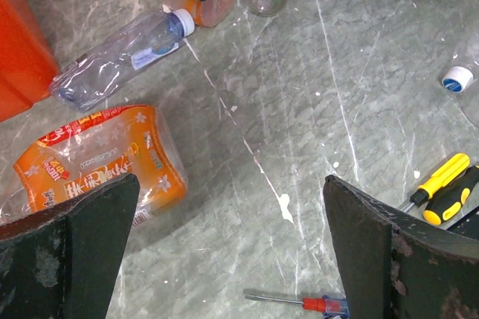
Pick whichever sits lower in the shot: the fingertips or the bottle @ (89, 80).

the fingertips

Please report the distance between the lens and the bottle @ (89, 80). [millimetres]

344

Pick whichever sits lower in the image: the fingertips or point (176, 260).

point (176, 260)

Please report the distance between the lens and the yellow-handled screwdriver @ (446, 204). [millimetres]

365

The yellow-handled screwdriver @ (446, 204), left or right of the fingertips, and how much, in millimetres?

238 right

